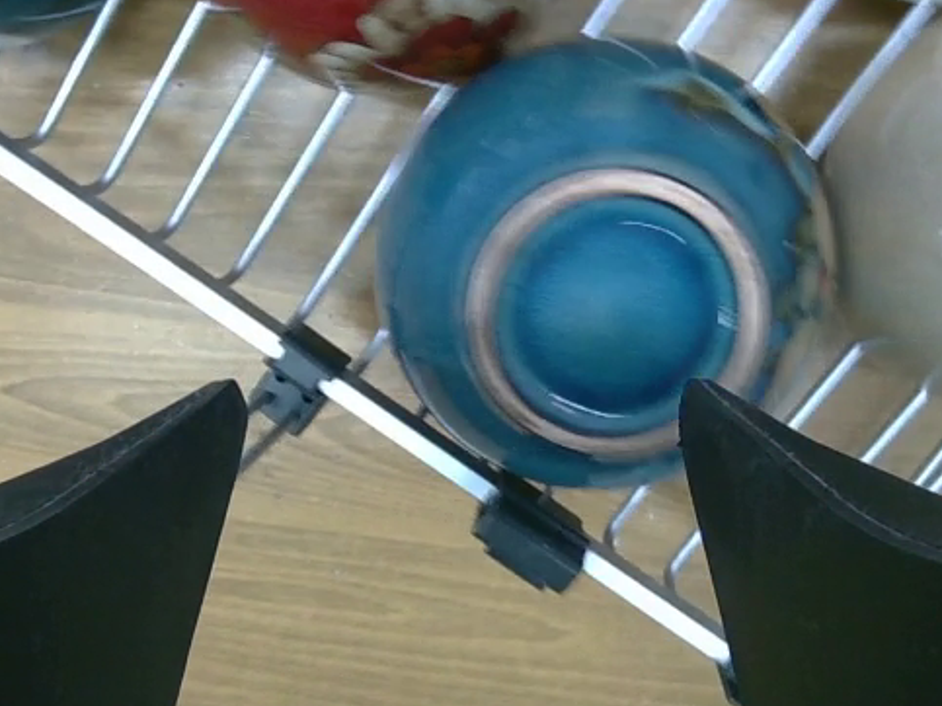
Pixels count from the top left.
<question>In 3D, how far are the fingertips from the dish rack at x=529, y=529?</question>
<answer>about 7cm</answer>
